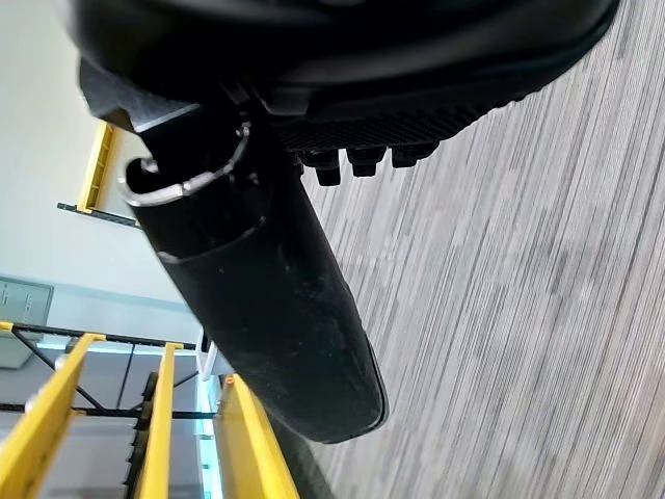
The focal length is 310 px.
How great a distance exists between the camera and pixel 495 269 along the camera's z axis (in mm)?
772

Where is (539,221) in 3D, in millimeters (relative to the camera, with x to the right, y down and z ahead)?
(470, -78, 704)

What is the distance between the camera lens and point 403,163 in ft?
0.341

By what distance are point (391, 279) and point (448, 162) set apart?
426mm

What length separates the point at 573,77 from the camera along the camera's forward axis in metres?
0.714

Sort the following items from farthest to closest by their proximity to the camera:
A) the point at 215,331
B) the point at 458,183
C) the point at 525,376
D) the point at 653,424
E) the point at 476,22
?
the point at 458,183 > the point at 525,376 > the point at 653,424 > the point at 215,331 > the point at 476,22

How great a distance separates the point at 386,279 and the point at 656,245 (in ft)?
2.342

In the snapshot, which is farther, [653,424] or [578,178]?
[578,178]

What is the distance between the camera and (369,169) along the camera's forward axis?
11.9 cm

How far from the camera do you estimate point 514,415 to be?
0.650 metres

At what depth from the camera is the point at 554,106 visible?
738 millimetres

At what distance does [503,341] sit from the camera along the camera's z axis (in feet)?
2.332

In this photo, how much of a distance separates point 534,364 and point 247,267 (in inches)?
30.01

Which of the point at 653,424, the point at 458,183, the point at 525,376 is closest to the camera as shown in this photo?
the point at 653,424

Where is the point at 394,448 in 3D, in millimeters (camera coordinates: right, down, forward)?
(187, 561, 913)

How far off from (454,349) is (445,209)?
41.7cm

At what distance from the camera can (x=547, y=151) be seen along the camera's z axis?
72.8 centimetres

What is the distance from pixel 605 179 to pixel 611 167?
2.3 centimetres

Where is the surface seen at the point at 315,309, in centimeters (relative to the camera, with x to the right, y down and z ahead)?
(-0.3, 1.1, 6.5)

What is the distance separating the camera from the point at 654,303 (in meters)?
0.505

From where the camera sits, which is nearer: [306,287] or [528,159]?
[306,287]

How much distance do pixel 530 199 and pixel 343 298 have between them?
0.826 metres

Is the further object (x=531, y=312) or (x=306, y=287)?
(x=531, y=312)
